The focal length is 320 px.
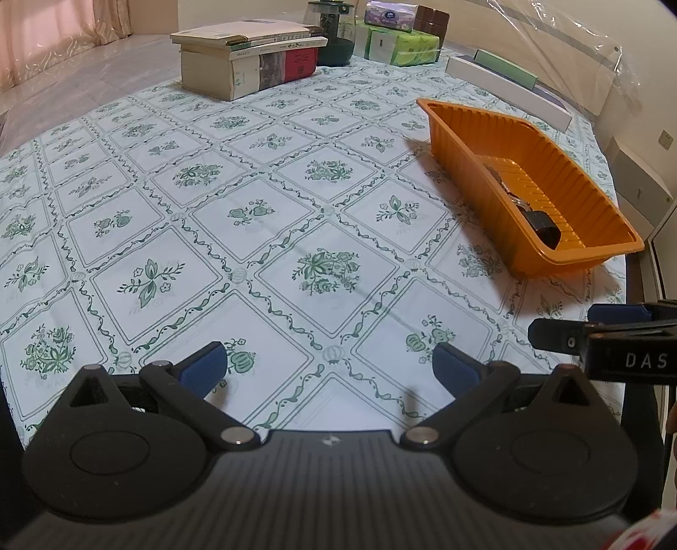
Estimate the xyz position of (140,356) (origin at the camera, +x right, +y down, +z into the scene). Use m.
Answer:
(-0.117, 0.054, 0.163)

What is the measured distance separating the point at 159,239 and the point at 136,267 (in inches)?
1.23

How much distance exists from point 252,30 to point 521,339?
560 mm

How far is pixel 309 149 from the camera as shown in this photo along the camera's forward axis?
0.333 m

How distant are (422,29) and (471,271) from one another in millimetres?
928

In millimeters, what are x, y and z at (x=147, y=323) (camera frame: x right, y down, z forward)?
(-119, 35, 179)

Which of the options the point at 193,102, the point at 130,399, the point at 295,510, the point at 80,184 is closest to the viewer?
the point at 295,510

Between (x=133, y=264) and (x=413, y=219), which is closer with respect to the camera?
(x=133, y=264)

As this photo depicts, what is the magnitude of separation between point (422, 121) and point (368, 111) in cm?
8.5

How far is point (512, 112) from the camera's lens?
1.868ft

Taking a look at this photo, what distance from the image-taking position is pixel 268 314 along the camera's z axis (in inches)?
7.78

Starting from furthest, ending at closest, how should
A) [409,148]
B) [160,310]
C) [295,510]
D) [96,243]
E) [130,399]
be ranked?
1. [409,148]
2. [96,243]
3. [160,310]
4. [130,399]
5. [295,510]

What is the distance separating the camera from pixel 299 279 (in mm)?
218

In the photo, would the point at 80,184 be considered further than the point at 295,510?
Yes

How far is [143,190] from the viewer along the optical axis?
0.856 ft

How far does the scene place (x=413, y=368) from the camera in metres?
0.181

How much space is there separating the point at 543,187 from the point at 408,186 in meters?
0.219

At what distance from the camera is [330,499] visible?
0.043m

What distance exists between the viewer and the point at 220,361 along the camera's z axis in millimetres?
128

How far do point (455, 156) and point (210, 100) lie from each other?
0.370m

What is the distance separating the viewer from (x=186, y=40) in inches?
14.67

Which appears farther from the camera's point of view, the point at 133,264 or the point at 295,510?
the point at 133,264

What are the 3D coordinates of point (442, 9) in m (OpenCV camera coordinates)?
(0.620, -1.428, 1.213)
